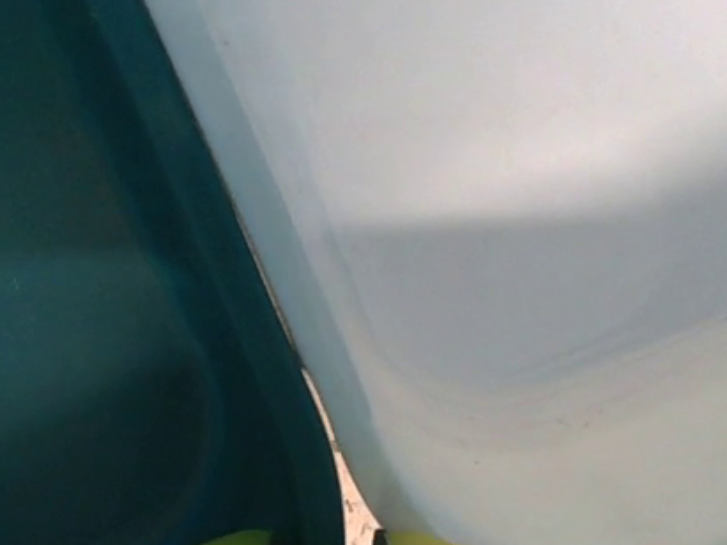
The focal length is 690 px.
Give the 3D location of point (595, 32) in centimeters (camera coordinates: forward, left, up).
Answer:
(15.0, -4.8, 5.0)

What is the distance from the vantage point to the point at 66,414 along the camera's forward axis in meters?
0.12

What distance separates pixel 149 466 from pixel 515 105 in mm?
103

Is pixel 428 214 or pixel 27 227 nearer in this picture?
pixel 27 227

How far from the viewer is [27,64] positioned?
122 mm

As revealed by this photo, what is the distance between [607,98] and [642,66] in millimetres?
10

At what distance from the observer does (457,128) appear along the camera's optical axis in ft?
0.48

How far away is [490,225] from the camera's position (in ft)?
0.49

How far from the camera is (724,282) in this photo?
0.16 metres

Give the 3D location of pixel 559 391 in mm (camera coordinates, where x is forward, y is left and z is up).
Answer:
(162, -46, -28)

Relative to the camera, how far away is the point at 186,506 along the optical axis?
12.3 centimetres

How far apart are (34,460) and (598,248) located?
0.402 ft

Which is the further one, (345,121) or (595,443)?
(595,443)

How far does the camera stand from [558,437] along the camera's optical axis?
0.536 ft

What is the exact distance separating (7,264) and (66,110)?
1.18 inches

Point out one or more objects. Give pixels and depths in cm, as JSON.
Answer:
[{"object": "white tray", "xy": [604, 243], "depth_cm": 15.4}]

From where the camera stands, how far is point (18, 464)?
0.12 m

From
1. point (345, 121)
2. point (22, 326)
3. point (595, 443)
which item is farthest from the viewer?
point (595, 443)
